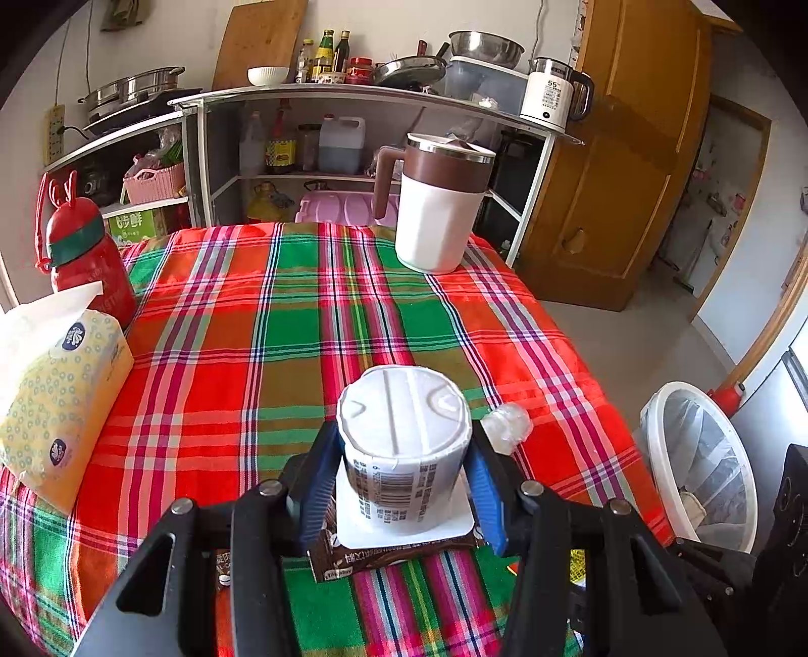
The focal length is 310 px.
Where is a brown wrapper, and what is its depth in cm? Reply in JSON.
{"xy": [332, 562], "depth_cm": 11.5}
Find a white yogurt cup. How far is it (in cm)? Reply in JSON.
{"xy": [405, 420], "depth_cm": 9.9}
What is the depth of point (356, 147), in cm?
90.9
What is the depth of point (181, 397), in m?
0.168
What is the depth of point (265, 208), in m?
1.043
